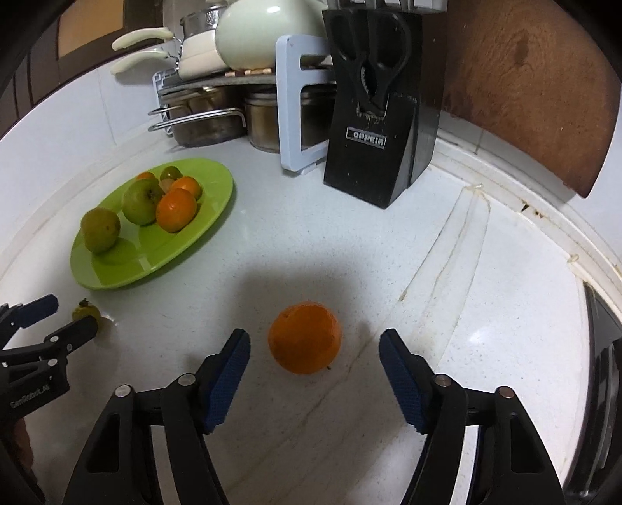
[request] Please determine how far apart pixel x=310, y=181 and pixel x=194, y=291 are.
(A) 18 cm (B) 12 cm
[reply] (A)
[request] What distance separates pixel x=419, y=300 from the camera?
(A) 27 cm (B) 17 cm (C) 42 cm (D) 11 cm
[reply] (B)
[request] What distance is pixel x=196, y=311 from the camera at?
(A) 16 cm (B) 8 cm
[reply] (A)
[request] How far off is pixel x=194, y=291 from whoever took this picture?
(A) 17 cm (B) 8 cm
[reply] (A)
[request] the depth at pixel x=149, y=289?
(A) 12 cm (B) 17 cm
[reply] (B)
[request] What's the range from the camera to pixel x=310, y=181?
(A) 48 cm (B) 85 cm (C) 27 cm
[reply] (C)
